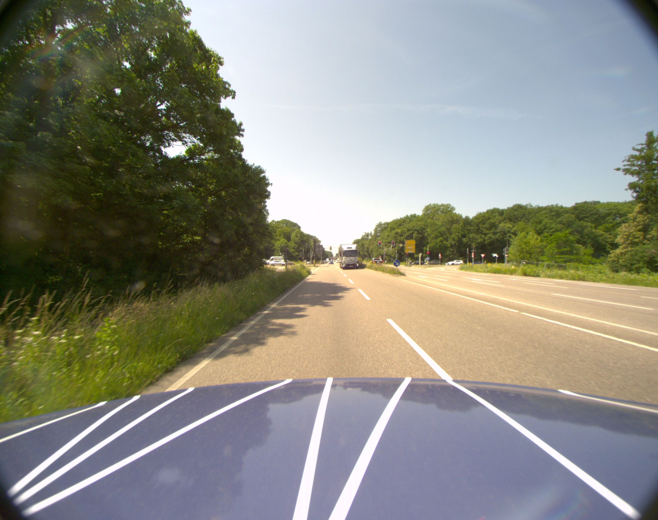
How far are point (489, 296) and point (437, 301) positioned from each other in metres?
3.08

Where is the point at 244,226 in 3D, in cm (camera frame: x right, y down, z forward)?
(-451, -187, 1207)

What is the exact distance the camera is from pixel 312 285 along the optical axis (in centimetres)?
1487

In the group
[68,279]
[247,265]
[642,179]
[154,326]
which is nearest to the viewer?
[154,326]

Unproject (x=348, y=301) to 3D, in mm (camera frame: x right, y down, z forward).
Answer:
(725, 1549, 9217)

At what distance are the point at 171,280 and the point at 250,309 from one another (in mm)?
10519

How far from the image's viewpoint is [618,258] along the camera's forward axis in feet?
119

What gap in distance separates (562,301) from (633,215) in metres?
47.2

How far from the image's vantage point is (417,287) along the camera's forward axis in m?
12.6

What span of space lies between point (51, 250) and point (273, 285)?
10.1 meters

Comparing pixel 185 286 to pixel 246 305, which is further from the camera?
pixel 185 286

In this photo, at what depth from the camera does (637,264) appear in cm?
3206

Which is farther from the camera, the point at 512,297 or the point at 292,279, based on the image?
the point at 292,279

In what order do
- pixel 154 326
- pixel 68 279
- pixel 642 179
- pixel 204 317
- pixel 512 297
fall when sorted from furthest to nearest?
pixel 642 179 → pixel 68 279 → pixel 512 297 → pixel 204 317 → pixel 154 326

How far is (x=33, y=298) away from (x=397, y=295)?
519 inches

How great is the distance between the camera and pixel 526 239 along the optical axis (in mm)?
44825

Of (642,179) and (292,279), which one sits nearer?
(292,279)

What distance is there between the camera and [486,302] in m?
8.44

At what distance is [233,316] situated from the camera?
6.44 metres

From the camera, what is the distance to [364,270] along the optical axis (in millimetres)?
31687

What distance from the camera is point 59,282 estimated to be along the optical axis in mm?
10657

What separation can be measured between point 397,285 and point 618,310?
8489 mm

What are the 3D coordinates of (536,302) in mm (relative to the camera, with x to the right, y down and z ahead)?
(7797, 1496, 8744)
